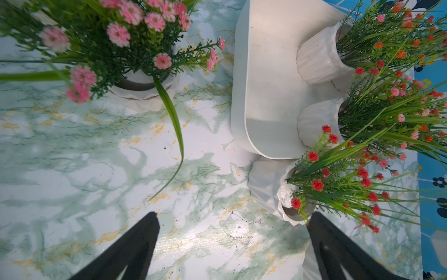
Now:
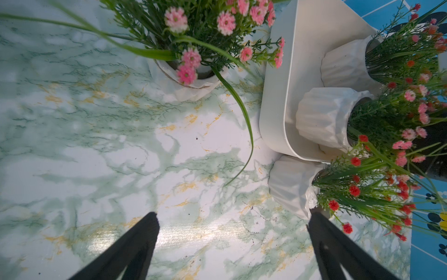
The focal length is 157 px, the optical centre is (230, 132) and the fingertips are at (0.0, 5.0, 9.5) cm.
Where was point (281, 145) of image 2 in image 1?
[249, 146]
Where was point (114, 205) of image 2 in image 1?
[82, 223]
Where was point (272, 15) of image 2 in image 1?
[184, 19]
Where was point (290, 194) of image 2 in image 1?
[266, 195]
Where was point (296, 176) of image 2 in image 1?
[270, 176]
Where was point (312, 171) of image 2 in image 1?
[284, 169]
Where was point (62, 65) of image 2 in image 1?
[17, 92]
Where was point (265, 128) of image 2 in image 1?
[235, 130]
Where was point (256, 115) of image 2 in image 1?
[228, 117]
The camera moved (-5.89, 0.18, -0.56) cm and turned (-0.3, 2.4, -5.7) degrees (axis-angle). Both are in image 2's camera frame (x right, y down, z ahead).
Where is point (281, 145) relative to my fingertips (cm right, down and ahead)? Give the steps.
In image 1: (249, 146)
Lens distortion: small
Corrected for the turn = (249, 146) rotated by (0.3, -2.4, 5.7) degrees = (241, 147)
Disparity in x = 241 - 281 = -40 px
Pixels from centre = 241 - 230 = 11 px
Depth = (focal length · move right - pixels from centre · move ahead) / disparity = (157 · (-5.89) - 11 · (-0.56)) / (-40) = (-924.73 - (-6.16)) / (-40) = -918.57 / (-40) = 23.0 cm
Right of the camera = (x - centre x) · depth / focal length = (281 - 230) · 23.0 / 157 = 7.5 cm
Down from the camera = (y - centre y) · depth / focal length = (145 - 132) · 23.0 / 157 = 1.9 cm
From the fingertips = (right, down, depth) - fingertips = (7.5, 1.9, 23.0) - (0.0, 5.0, 9.5) = (7.5, -3.1, 13.5) cm
Between the fingers? no
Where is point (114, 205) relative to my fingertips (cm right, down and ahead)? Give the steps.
In image 1: (82, 223)
Lens distortion: small
Corrected for the turn = (82, 223) rotated by (0.3, -2.4, 5.7) degrees = (61, 210)
Disparity in x = 61 - 114 = -53 px
Pixels from centre = 61 - 230 = -169 px
Depth = (focal length · move right - pixels from centre · move ahead) / disparity = (157 · (-5.89) - (-169) · (-0.56)) / (-53) = (-924.73 - 94.64) / (-53) = -1019.37 / (-53) = 19.2 cm
Right of the camera ≈ -14.3 cm
Down from the camera ≈ 8.4 cm
From the fingertips = (right, down, depth) - fingertips = (-14.3, 8.4, 19.2) - (0.0, 5.0, 9.5) = (-14.3, 3.4, 9.7) cm
Between the fingers? no
